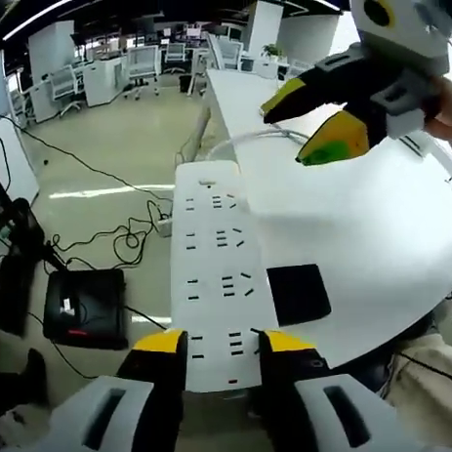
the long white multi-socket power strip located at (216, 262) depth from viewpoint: 0.155 m
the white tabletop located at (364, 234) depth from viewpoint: 0.212 m
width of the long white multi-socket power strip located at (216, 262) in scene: 0.070 m
